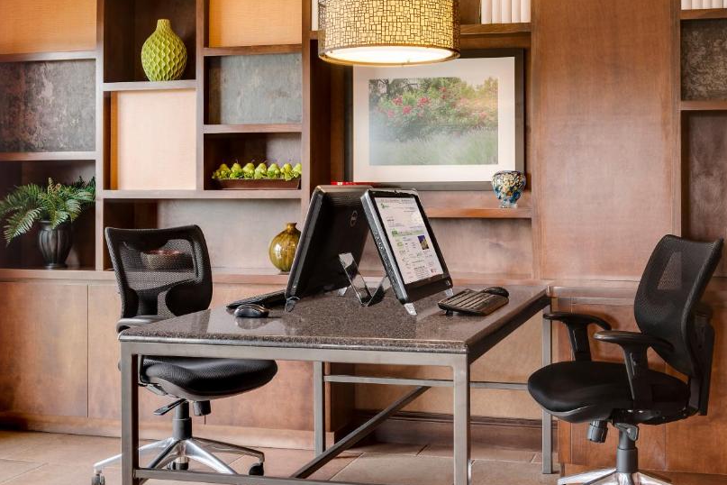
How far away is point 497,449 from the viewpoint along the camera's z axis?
14.9 ft

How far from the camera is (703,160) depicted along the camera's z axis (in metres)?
4.31

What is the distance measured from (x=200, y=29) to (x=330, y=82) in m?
0.71

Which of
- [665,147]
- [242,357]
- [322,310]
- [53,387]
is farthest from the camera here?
[53,387]

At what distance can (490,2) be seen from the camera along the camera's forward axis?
429 centimetres

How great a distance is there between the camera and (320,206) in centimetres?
288

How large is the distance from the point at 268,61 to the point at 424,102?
0.82 metres

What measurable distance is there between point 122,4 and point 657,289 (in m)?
3.20

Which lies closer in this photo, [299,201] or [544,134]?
[544,134]

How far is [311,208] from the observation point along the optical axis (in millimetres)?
2890

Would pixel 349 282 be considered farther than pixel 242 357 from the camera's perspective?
Yes

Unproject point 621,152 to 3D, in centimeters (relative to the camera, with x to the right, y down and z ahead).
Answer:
(115, -40, 403)

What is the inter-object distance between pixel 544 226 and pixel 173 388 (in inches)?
70.0

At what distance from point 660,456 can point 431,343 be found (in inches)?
77.7

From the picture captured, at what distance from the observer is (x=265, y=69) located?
183 inches

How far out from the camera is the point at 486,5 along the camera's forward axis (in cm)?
430

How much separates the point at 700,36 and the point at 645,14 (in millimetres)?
260

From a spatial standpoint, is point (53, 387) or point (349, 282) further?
point (53, 387)

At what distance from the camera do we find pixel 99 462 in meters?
4.13

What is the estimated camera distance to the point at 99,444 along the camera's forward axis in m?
4.66

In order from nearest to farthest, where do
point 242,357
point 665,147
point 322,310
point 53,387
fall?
point 242,357 → point 322,310 → point 665,147 → point 53,387

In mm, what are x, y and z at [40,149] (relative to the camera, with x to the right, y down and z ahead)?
(-1730, -500, 4969)

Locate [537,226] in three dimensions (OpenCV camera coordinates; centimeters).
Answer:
(80, -7, 417)
